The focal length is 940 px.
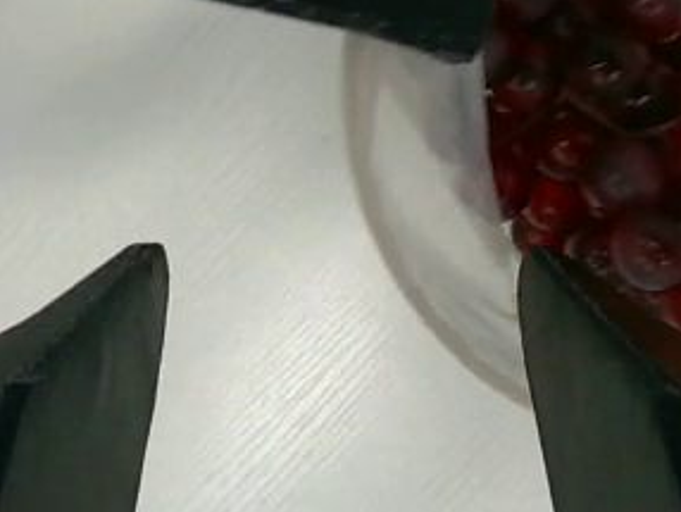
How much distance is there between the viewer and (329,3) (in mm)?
148

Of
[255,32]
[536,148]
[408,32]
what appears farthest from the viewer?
[255,32]

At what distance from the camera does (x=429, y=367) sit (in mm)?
405

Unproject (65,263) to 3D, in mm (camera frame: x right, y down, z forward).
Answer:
(-122, 2, 417)

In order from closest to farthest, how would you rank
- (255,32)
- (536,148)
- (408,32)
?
(408,32) < (536,148) < (255,32)

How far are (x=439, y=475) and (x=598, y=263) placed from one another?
0.195m

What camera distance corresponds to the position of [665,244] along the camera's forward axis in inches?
9.07

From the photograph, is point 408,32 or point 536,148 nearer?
point 408,32

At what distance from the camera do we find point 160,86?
40.0 cm

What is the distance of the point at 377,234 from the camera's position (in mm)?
393

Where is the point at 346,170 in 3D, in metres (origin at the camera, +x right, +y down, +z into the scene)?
(0.003, -0.037, 0.396)

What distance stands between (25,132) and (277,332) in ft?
0.467

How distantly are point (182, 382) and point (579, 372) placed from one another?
0.324 meters

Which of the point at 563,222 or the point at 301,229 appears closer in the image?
the point at 563,222

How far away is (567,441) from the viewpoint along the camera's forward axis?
121 mm

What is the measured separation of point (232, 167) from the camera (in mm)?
402

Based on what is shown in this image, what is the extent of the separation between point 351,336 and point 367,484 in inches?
2.55

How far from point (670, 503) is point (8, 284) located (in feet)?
1.254

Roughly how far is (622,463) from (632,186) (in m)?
0.147

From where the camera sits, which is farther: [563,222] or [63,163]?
[63,163]

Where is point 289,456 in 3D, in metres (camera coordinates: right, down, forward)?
(-0.022, 0.086, 0.419)

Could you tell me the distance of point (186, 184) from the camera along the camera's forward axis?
40.5 centimetres

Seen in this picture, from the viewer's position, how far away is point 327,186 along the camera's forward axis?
0.398 m
